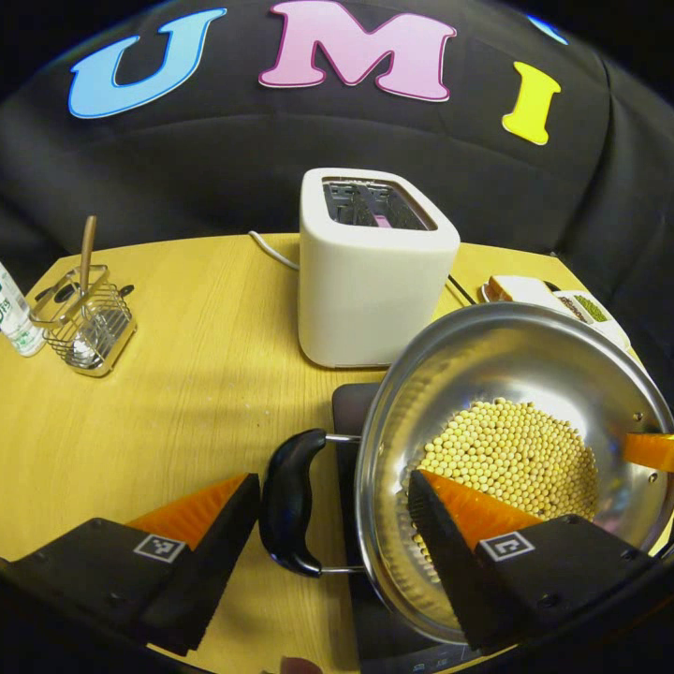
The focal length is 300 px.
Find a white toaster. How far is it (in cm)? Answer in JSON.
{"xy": [376, 232], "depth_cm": 19.3}
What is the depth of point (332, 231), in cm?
19.1
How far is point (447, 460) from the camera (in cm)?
18.7
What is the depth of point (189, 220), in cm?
51.8
